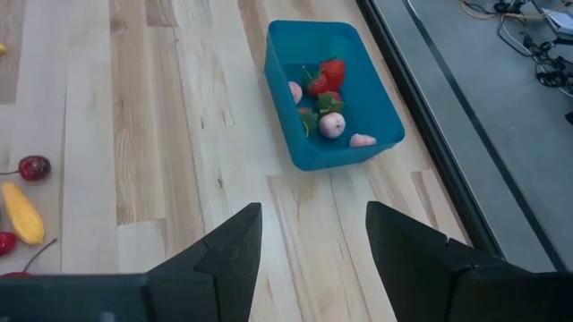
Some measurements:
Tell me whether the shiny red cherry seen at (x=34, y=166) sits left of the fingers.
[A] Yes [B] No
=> [A] Yes
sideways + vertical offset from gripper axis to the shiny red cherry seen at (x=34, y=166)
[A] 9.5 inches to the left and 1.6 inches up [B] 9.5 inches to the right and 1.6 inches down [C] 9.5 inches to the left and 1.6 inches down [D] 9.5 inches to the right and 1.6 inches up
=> [C] 9.5 inches to the left and 1.6 inches down
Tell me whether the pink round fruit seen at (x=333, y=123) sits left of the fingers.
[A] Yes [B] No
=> [B] No
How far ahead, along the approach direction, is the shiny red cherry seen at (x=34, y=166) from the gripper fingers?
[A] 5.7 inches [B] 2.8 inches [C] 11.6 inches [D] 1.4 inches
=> [A] 5.7 inches
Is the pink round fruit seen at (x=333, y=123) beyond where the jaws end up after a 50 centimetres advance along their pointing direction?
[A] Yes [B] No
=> [B] No
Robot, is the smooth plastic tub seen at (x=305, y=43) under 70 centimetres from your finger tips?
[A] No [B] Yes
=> [B] Yes
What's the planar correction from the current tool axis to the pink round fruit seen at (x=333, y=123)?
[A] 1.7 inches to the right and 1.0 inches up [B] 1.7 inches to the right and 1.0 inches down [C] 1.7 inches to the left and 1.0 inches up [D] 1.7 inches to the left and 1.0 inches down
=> [B] 1.7 inches to the right and 1.0 inches down
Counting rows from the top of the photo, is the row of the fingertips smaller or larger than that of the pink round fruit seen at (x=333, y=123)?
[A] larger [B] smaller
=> [A] larger
